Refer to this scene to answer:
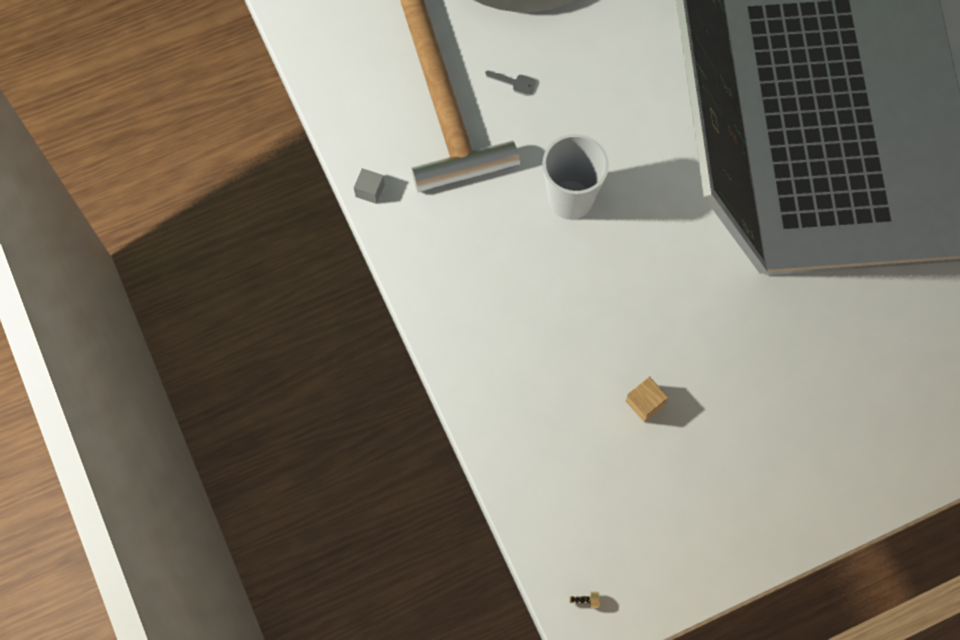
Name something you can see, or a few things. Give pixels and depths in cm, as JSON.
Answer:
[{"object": "hammer", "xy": [449, 115], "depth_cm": 145.8}, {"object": "cup", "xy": [574, 173], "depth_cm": 144.3}]

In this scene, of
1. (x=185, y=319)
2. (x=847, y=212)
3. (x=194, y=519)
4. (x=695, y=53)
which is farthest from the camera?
(x=185, y=319)

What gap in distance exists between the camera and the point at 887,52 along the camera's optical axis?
1.50 metres

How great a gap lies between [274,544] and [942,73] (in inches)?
42.06

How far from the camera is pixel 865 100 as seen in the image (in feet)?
4.84

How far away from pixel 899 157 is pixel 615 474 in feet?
1.48

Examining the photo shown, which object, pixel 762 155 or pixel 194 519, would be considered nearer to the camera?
pixel 762 155

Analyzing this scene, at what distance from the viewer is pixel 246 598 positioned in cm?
189.6

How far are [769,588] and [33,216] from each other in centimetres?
81.4

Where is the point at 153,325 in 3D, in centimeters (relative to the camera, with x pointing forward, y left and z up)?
(205.3, 47.9, -0.8)

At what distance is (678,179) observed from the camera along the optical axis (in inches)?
57.50

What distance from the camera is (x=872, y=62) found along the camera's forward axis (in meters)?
1.49

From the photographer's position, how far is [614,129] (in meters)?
1.48

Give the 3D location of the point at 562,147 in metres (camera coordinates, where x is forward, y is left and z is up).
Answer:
(1.396, -0.082, 0.172)

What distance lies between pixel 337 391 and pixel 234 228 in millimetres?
304

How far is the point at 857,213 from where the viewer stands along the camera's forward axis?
1.43 m

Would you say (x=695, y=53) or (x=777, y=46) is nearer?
(x=695, y=53)

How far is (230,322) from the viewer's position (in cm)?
205.4
